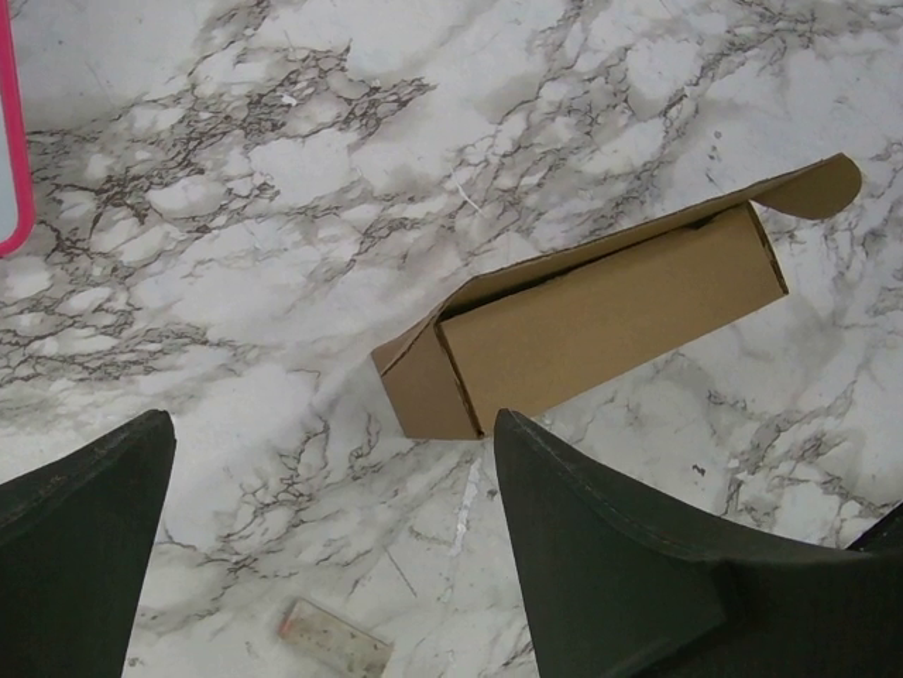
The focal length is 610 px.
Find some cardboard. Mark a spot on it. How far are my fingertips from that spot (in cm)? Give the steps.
Where the fingertips would meet: at (331, 424), depth: about 14.9 cm
Cardboard: at (552, 324), depth: about 25.8 cm
Forward = object depth - fingertip depth = 25.8 - 14.9 = 10.9 cm
Right of the fingertips: about 8.8 cm
Down from the fingertips: about -2.8 cm
Straight-line distance = sqrt(forward^2 + right^2 + down^2) = sqrt(10.9^2 + 8.8^2 + (-2.8)^2) = 14.3 cm
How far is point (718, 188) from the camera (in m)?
0.41
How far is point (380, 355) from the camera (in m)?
0.32
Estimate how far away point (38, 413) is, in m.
0.29
